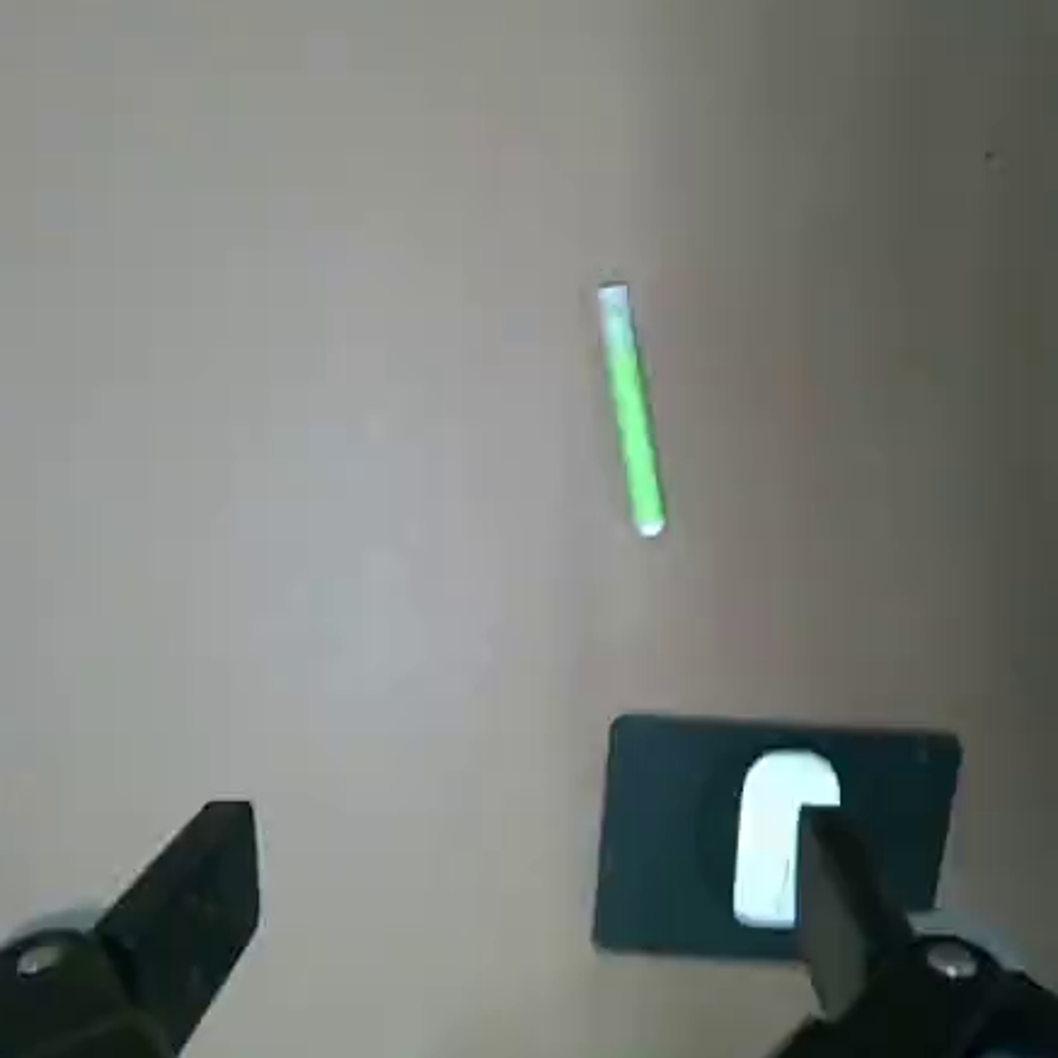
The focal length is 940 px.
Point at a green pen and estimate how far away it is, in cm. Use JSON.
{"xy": [635, 410], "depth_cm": 49.8}
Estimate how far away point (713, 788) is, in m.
0.553
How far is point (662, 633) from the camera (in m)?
0.534
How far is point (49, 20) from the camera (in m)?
0.461
